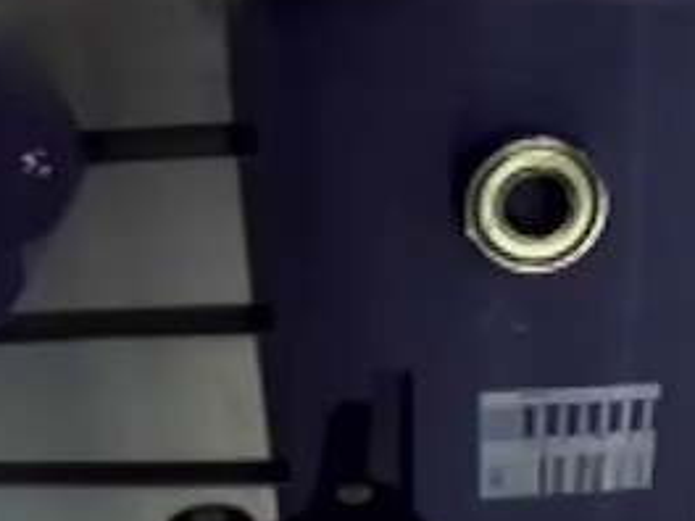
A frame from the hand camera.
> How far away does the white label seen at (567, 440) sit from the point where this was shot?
approximately 10.8 in
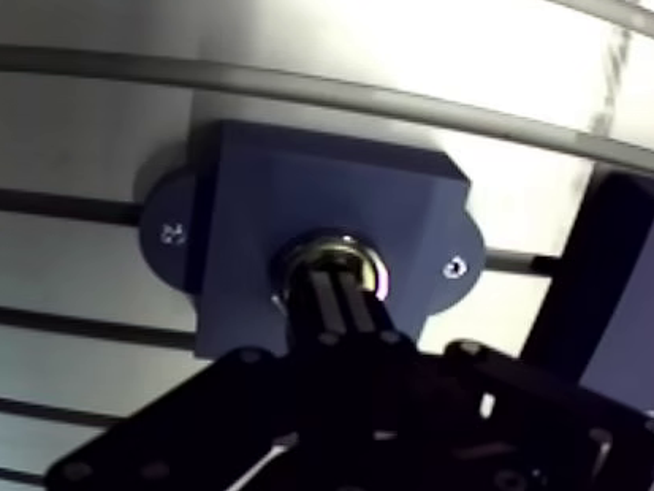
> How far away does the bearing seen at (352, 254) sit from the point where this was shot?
approximately 7.0 in
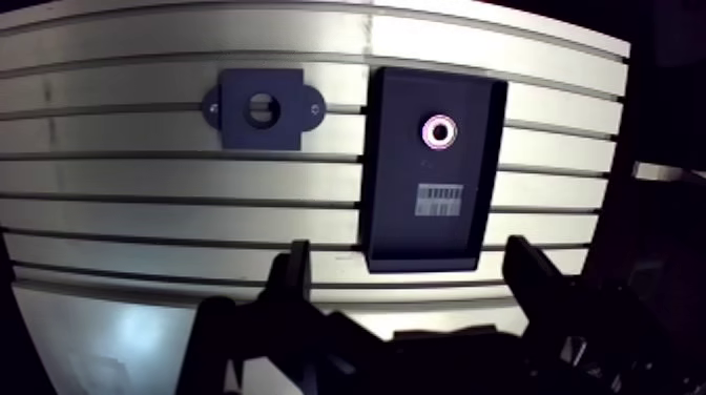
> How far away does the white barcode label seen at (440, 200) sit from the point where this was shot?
approximately 16.6 in
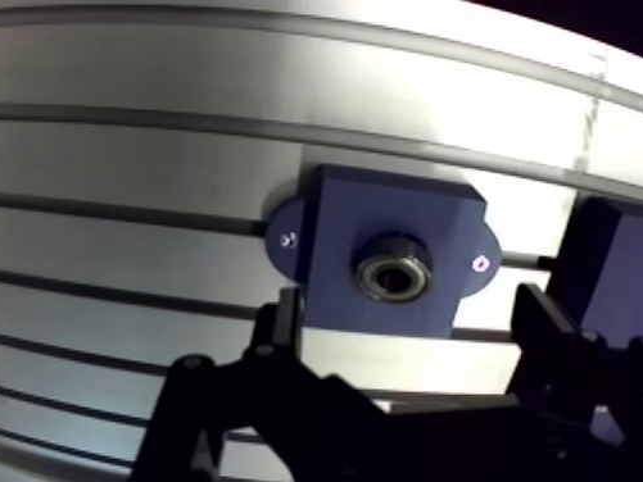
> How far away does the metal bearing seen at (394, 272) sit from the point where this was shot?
approximately 8.7 in
